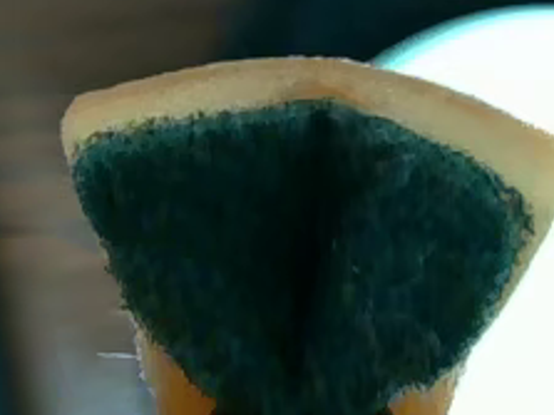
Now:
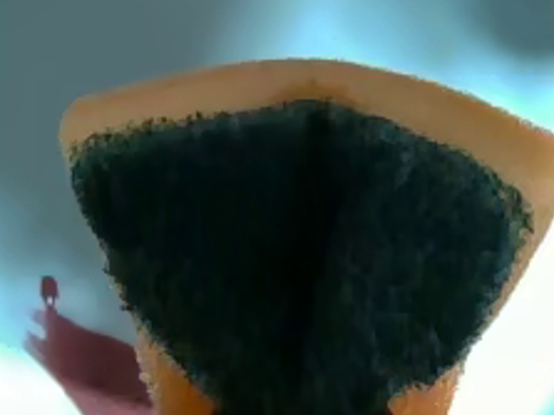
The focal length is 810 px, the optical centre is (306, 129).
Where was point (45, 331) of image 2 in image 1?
out of view
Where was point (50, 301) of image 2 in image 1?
hidden
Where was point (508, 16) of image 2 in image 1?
out of view
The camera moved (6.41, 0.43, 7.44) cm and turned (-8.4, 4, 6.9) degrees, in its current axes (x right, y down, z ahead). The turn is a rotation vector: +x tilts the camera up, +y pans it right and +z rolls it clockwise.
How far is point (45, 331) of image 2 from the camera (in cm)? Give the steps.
In image 1: out of view, so can't triangulate
Depth ≈ 15.0 cm
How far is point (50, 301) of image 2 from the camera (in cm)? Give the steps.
In image 1: hidden, so can't triangulate
Depth ≈ 15.1 cm
